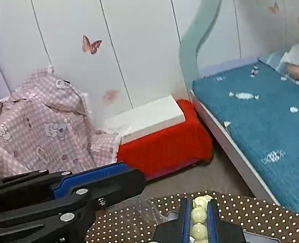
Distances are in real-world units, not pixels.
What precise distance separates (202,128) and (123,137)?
0.434 metres

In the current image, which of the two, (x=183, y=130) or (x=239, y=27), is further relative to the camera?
(x=239, y=27)

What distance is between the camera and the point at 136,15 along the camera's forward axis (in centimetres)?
122.3

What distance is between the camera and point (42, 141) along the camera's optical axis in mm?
916

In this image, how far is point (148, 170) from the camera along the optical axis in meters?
1.291

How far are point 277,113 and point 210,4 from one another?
78.6 cm

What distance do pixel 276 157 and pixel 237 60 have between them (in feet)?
2.994

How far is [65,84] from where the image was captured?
1.092 metres

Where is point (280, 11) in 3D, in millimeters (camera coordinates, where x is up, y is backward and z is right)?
(819, -1252, 863)

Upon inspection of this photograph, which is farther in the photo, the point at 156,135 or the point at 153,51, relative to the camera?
the point at 153,51

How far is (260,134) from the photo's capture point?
831 millimetres

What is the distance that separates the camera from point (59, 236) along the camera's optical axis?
7.5 cm

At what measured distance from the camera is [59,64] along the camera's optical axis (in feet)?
4.219

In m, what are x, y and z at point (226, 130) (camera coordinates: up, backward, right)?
(-0.037, -0.962, 0.340)

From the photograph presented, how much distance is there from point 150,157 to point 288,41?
1.291 m

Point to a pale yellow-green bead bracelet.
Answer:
(200, 232)

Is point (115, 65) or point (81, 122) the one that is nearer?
point (81, 122)

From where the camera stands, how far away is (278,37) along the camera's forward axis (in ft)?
4.399
